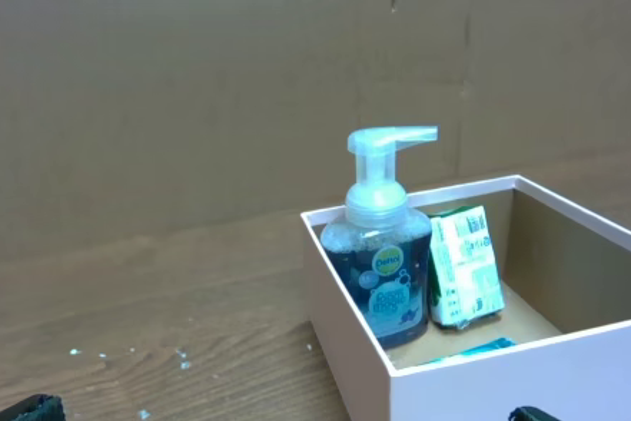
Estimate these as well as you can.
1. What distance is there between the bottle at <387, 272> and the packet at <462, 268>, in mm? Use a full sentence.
Going straight from the bottle at <387, 272> to the packet at <462, 268> covers 76 millimeters.
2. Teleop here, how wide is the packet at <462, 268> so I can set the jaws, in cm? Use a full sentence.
Edge to edge, the packet at <462, 268> spans 5.6 centimeters.
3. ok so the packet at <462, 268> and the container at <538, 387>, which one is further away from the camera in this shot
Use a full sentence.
Between the packet at <462, 268> and the container at <538, 387>, the object deeper in the scene is the packet.
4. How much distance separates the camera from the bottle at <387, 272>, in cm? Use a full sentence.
The distance between the lens and the bottle at <387, 272> is 32.6 centimeters.
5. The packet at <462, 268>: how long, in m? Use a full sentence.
At full length, the packet at <462, 268> measures close to 0.091 meters.
